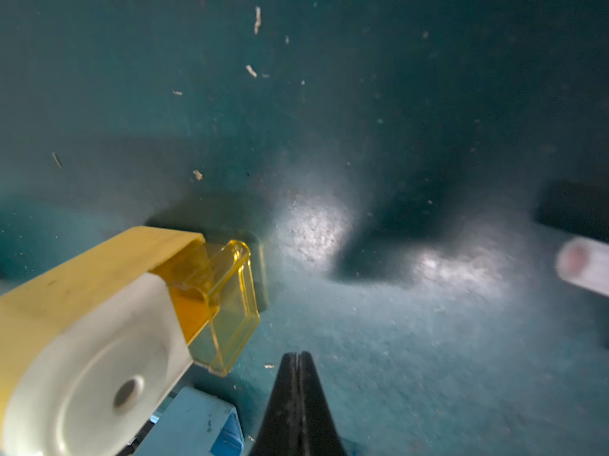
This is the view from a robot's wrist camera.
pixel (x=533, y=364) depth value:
0.106 m
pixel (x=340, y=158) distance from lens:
0.095 m
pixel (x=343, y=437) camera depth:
0.166 m
